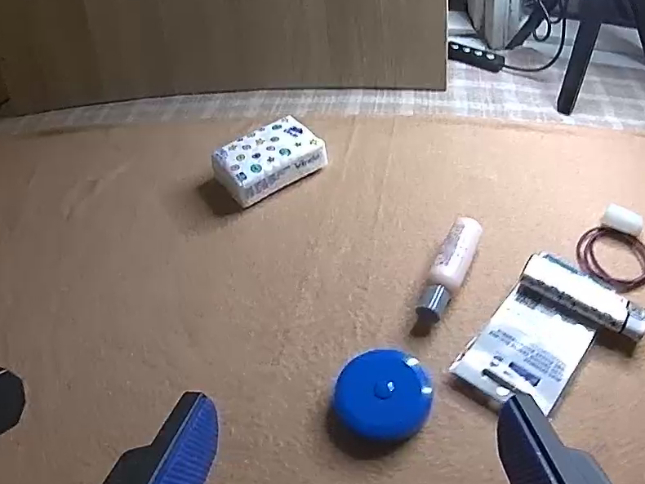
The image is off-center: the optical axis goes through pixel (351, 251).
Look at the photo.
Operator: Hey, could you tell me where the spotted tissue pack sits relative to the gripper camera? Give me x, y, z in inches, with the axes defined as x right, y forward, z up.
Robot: (-2.5, 14.1, 3.2)
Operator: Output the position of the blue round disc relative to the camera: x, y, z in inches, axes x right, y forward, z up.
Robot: (0.5, 9.8, -2.4)
